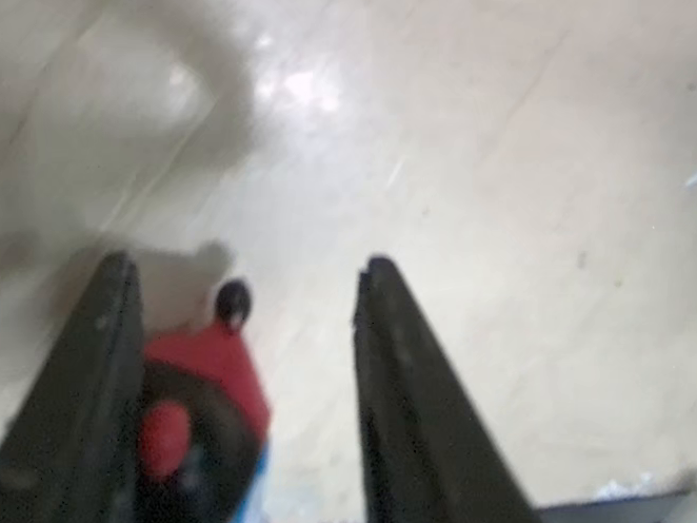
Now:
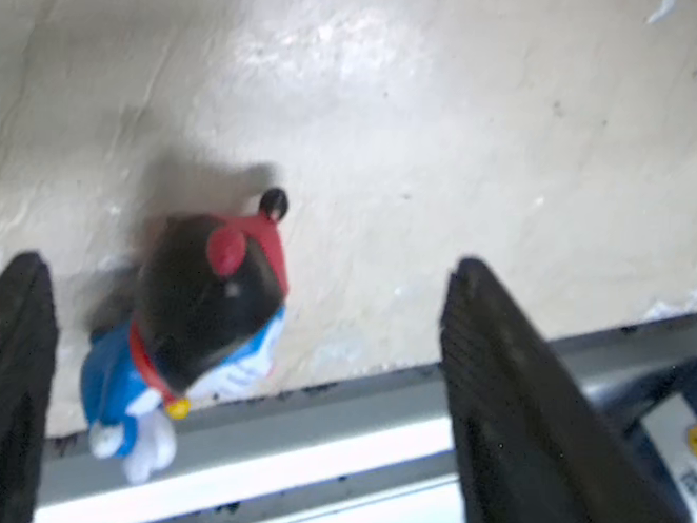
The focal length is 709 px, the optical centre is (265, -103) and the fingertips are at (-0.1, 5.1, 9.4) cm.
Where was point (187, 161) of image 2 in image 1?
[193, 253]
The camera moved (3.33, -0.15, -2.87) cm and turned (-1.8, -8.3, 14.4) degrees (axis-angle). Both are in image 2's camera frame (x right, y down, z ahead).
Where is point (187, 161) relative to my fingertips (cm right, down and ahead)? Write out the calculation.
Match in image 1: (193, 253)
Lens distortion: small
Without the rotation = (193, 253) rotated by (1.8, 8.3, -14.4) degrees = (382, 221)
Disparity in x = 382 - 187 = 195 px
Pixels from centre = 382 - 265 = 117 px
Depth = (focal length * move right - pixels from centre * move ahead) / disparity = (709 * 3.33 - 117 * (-2.87)) / 195 = (2360.97 - (-335.79)) / 195 = 2696.76 / 195 = 13.8 cm
Right of the camera ≈ -1.5 cm
Down from the camera ≈ 4.8 cm
Offset = (right, down, depth) - fingertips = (-1.5, 4.8, 13.8) - (-0.1, 5.1, 9.4) = (-1.4, -0.3, 4.4) cm
Between the fingers? no
